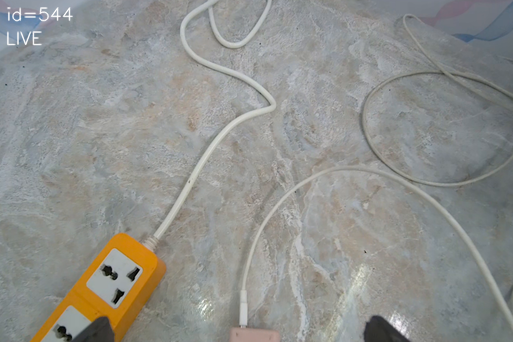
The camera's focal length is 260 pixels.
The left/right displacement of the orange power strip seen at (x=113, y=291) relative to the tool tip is 4.1 in left.
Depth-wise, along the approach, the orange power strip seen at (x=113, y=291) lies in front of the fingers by 3.5 in.
